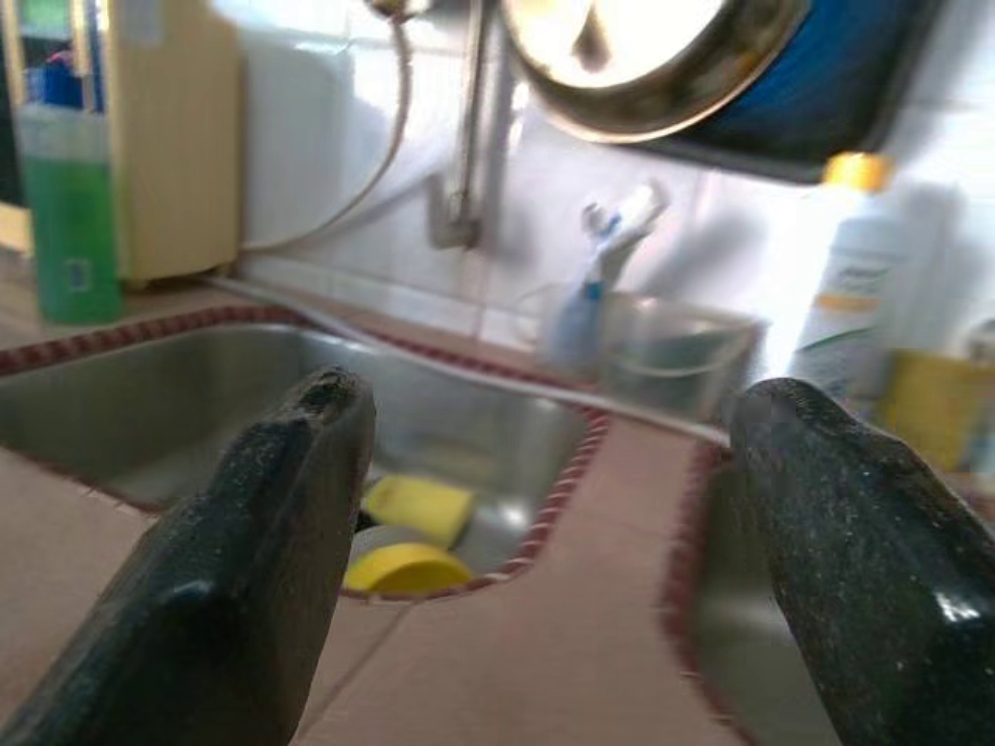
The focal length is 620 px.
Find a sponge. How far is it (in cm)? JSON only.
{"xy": [437, 508], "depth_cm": 58.1}
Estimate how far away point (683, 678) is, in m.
0.254
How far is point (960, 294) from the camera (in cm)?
49.8
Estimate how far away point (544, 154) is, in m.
0.595
